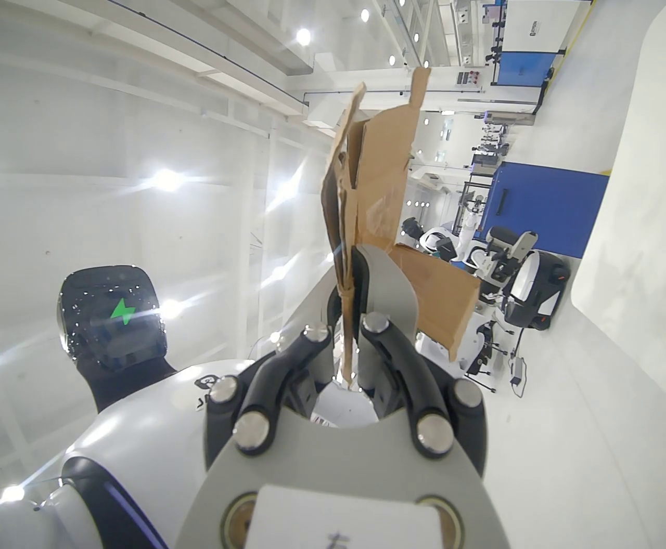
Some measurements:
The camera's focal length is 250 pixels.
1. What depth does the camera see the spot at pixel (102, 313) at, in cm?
41.5
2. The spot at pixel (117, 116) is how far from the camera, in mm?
3621
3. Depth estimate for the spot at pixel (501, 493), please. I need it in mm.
1791
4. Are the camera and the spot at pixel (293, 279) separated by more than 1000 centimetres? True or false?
false
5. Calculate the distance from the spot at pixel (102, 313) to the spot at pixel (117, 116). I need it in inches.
200.4
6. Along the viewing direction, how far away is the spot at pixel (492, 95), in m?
5.428
